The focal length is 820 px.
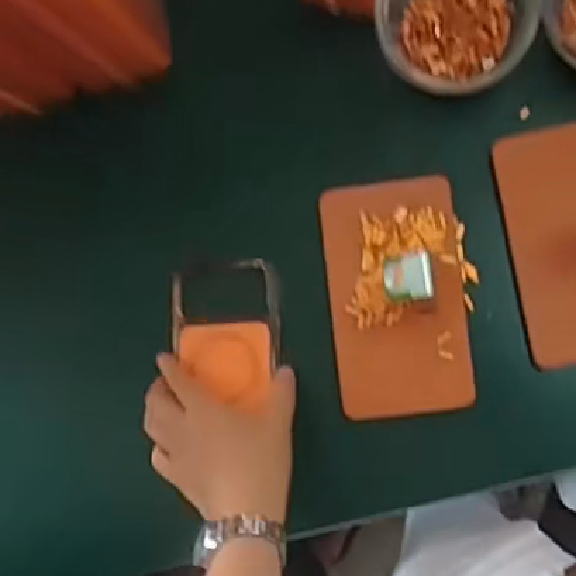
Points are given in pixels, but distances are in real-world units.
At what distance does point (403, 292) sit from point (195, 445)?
180 mm

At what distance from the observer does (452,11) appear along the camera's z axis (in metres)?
0.592

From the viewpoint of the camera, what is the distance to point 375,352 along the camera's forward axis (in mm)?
595

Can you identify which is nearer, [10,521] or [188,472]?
[188,472]

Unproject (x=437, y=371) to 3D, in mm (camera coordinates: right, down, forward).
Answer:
(109, 60, 586)

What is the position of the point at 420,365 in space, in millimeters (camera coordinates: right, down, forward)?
(96, 56, 588)

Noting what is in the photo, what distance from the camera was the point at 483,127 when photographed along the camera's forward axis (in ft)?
2.032

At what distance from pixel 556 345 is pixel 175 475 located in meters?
0.289

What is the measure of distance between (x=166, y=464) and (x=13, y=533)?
0.457m

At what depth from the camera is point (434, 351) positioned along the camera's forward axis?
0.587 meters

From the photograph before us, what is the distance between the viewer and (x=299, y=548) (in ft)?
3.364

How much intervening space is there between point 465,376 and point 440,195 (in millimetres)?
135

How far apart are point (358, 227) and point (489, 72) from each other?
14.3 centimetres

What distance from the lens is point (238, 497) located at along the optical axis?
1.692 feet

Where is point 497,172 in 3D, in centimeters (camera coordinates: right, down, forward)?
(15.5, -8.5, 59.8)

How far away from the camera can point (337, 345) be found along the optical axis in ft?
1.989

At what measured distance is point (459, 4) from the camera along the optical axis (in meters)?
0.591

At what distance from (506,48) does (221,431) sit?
0.332 m

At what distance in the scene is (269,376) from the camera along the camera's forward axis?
60.0 cm

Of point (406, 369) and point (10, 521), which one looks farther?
point (10, 521)
